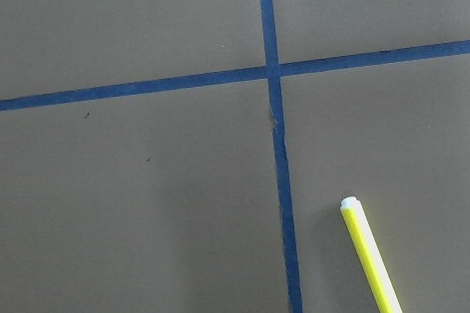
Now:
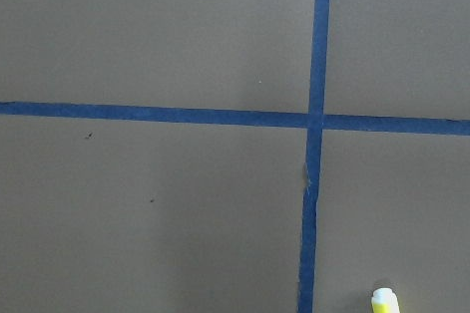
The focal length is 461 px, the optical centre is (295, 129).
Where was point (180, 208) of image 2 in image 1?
[172, 162]
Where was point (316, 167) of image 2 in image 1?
[280, 109]
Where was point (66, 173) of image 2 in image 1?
[72, 150]
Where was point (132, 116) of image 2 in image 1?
[120, 92]
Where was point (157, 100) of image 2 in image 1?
[139, 75]
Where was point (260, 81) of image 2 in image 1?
[223, 45]
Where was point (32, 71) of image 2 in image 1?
[31, 69]
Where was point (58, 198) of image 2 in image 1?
[69, 171]
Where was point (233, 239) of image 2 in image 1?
[220, 180]
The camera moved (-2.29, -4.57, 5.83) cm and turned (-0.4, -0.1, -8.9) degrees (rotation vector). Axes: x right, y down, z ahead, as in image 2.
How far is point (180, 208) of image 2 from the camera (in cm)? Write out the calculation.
In image 1: (172, 162)
Lens distortion: small
With the camera's turn undone = (172, 162) rotated by (0.4, 0.1, 8.9) degrees = (170, 139)
Shift in y = 139 − 208 = -69 px
Pixels from centre = 139 − 129 = 10 px
Depth = (focal length × move down − pixels from centre × move ahead) ÷ shift = (461 × (-4.57) − 10 × 5.83) ÷ (-69) = (-2106.77 − 58.3) ÷ (-69) = -2165.07 ÷ (-69) = 31.4 cm
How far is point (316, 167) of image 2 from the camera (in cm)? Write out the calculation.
In image 1: (280, 109)
Lens distortion: small
With the camera's turn undone = (280, 109) rotated by (0.4, 0.1, 8.9) degrees = (284, 104)
Shift in y = 104 − 167 = -63 px
Pixels from centre = 104 − 129 = -25 px
Depth = (focal length × move down − pixels from centre × move ahead) ÷ shift = (461 × (-4.57) − (-25) × 5.83) ÷ (-63) = (-2106.77 − (-145.75)) ÷ (-63) = -1961.02 ÷ (-63) = 31.1 cm
